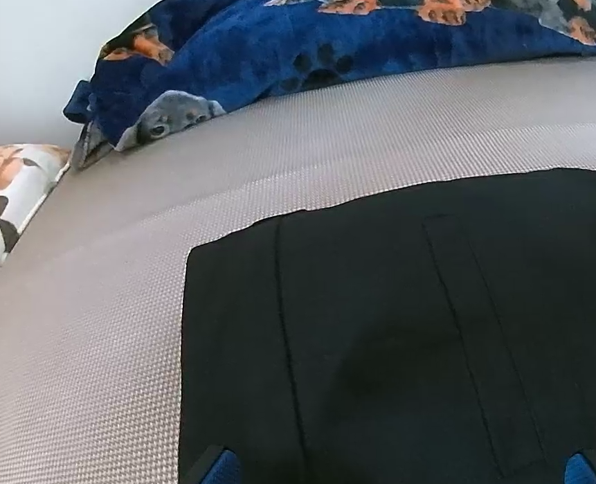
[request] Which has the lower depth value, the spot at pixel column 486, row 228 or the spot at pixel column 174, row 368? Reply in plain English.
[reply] Of the spot at pixel column 174, row 368 and the spot at pixel column 486, row 228, the one nearer the lens is the spot at pixel column 486, row 228.
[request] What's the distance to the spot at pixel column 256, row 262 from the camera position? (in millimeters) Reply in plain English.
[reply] The distance between the camera and the spot at pixel column 256, row 262 comes out to 186 millimeters.
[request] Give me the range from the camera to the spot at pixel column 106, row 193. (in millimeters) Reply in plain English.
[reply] The spot at pixel column 106, row 193 sits 405 millimeters from the camera.
